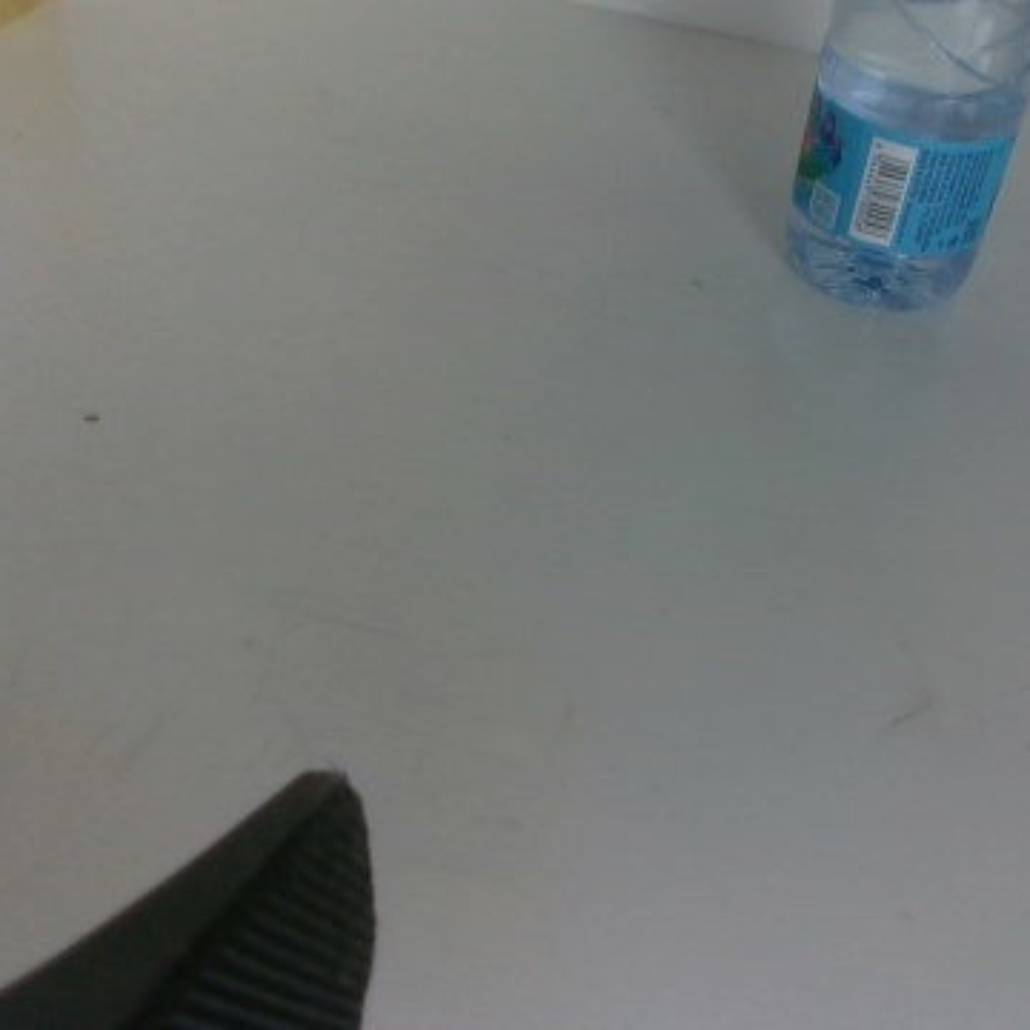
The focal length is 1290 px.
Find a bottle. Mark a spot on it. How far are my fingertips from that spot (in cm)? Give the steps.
Where the fingertips would meet: pixel (746, 857), depth ≈ 11.9 cm
Bottle: pixel (925, 72), depth ≈ 37.7 cm
Forward = object depth − fingertip depth = 37.7 − 11.9 = 25.8 cm
Right of the fingertips ≈ 6.6 cm
Down from the fingertips ≈ -15.9 cm
Total distance = √(forward² + right² + down²) = √(25.8² + 6.6² + (-15.9)²) = 31.0 cm
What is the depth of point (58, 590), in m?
0.284
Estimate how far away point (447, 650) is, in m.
0.290
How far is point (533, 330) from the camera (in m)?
0.388
